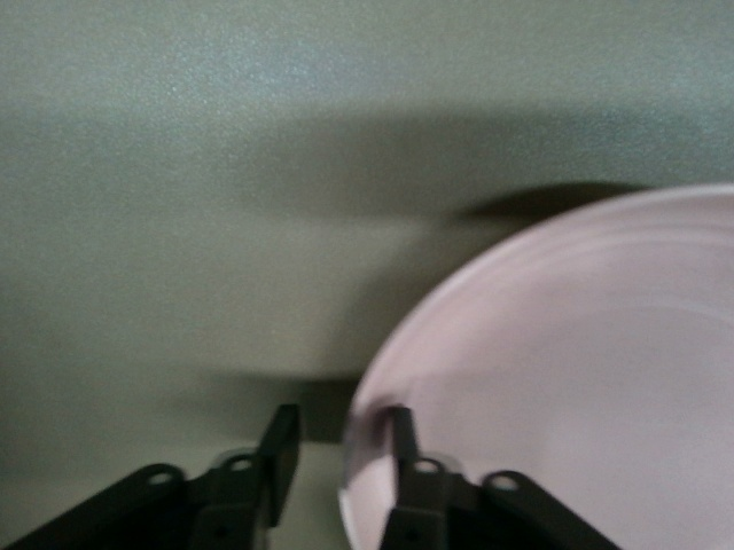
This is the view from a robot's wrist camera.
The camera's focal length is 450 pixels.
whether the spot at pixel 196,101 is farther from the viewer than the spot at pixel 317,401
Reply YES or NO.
NO
